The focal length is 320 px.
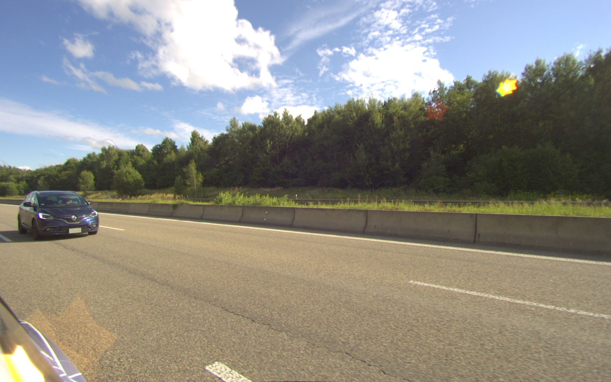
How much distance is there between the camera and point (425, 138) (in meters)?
51.0

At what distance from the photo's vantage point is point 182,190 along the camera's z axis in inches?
2521

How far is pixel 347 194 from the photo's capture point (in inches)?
1798

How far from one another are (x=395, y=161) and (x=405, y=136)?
152 inches

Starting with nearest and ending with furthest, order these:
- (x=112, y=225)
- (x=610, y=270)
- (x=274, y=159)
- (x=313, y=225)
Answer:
(x=610, y=270), (x=313, y=225), (x=112, y=225), (x=274, y=159)

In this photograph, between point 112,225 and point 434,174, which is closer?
point 112,225

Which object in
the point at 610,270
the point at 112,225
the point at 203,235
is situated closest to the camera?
the point at 610,270

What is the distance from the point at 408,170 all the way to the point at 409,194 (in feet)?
25.7

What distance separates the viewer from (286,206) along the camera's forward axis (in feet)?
46.7

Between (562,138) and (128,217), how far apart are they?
143ft

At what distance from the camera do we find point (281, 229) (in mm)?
13069

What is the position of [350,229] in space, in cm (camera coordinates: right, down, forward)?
(181, 139, 1151)

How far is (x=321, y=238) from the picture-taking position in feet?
33.8

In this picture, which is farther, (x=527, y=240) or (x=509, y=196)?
(x=509, y=196)

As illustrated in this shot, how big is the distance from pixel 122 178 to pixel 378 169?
2444 inches

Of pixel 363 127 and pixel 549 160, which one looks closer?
pixel 549 160

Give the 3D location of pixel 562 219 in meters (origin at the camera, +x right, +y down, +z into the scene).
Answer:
(6.38, 0.71, 7.74)

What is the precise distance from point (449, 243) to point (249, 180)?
58.8 metres

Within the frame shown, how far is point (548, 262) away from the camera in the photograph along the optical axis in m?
6.47

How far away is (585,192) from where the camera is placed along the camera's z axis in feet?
104

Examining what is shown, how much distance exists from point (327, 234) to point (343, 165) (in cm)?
4572

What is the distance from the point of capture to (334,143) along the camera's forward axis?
184ft

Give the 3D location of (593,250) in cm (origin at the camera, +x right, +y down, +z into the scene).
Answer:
(665, 133, 719)
